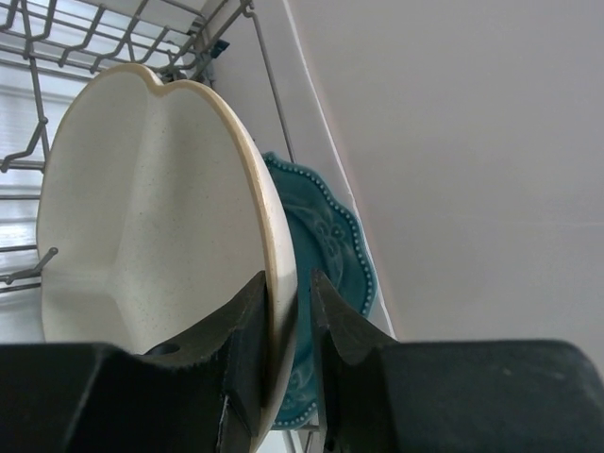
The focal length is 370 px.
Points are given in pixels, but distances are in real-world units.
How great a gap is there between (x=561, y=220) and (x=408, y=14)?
21.8cm

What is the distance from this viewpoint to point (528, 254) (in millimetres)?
293

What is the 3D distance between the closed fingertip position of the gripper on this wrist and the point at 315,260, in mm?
119

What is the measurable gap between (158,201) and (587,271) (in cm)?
29.5

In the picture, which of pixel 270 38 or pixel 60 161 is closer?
pixel 60 161

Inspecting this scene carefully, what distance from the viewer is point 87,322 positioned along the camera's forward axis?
0.689 feet

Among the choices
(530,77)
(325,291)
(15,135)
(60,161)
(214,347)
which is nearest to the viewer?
(214,347)

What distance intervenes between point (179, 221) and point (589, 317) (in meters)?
0.294

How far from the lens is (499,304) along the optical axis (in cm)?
31.1

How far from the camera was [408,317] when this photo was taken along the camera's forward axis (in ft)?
1.212

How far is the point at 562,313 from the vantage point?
28.2 centimetres

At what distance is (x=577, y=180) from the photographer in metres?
0.267

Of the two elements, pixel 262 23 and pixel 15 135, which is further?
pixel 262 23

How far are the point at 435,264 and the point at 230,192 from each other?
0.832 feet

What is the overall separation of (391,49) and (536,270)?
23.2cm

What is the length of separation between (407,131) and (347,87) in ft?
0.275

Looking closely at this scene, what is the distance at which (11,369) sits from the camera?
1.27 inches

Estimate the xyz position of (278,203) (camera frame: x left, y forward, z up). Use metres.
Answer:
(0.009, 0.132, 0.009)

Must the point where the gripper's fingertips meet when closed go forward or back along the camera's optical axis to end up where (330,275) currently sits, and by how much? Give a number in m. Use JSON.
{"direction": "forward", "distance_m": 0.112}

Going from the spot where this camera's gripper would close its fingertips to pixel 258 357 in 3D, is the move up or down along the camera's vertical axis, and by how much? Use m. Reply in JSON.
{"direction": "down", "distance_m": 0.019}

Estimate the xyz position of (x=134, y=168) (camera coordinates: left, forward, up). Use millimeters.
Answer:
(82, 180, 30)

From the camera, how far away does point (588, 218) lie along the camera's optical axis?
26.6 centimetres

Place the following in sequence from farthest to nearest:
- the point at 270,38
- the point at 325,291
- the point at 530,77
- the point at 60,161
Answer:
the point at 270,38
the point at 530,77
the point at 60,161
the point at 325,291

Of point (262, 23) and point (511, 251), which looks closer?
point (511, 251)

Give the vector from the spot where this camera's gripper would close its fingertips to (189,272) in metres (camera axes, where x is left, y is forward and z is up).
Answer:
(0.046, 0.019, 0.000)

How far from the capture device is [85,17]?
0.389 meters

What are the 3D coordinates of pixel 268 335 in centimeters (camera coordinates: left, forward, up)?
(1.1, 12.1, -3.4)
